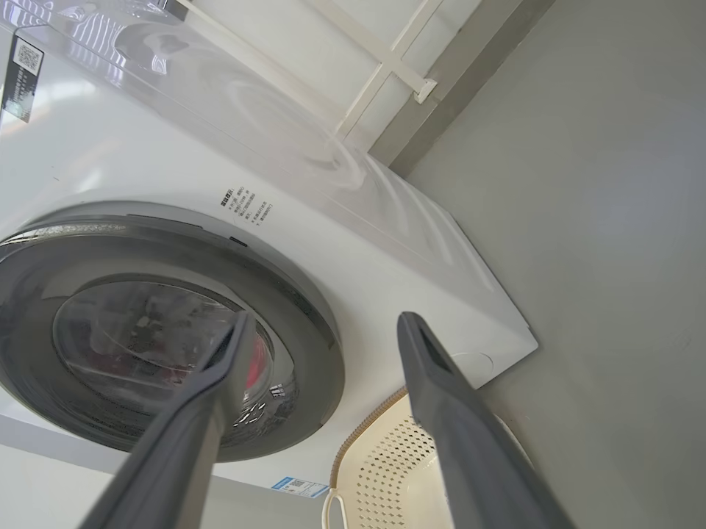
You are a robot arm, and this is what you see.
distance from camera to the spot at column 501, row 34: 103.7 cm
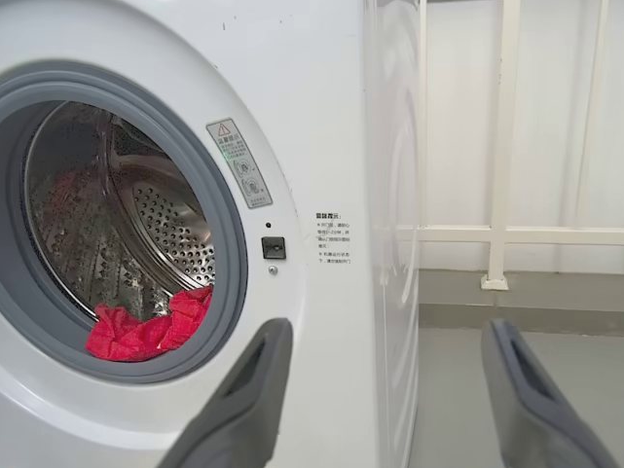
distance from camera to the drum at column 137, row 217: 93.2 cm
